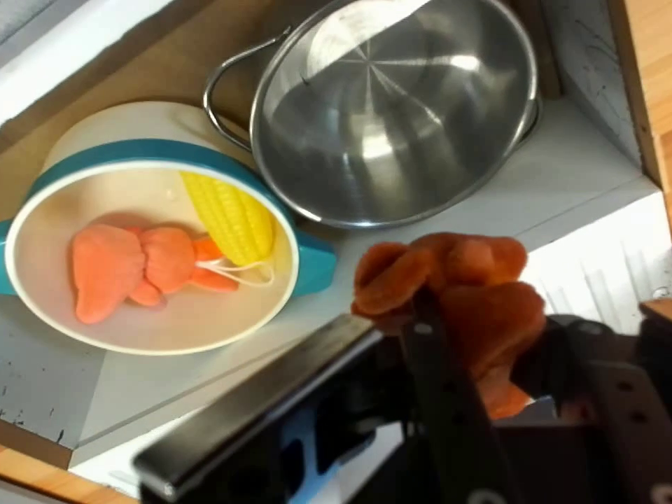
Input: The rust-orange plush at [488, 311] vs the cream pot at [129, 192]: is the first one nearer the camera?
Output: yes
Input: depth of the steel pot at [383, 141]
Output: 0.242 m
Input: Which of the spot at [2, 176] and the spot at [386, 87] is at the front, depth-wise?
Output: the spot at [386, 87]
